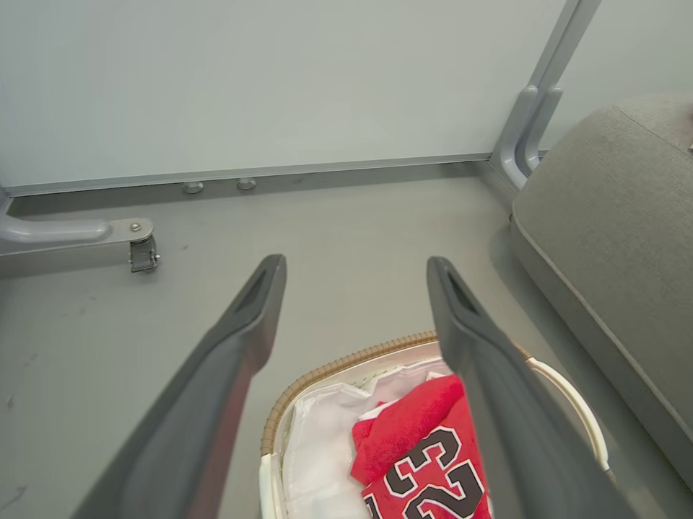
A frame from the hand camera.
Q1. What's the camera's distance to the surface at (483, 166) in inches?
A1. About 35.0 inches

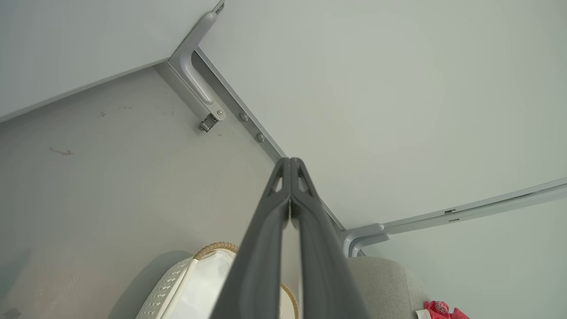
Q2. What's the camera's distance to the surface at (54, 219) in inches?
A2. About 13.1 inches

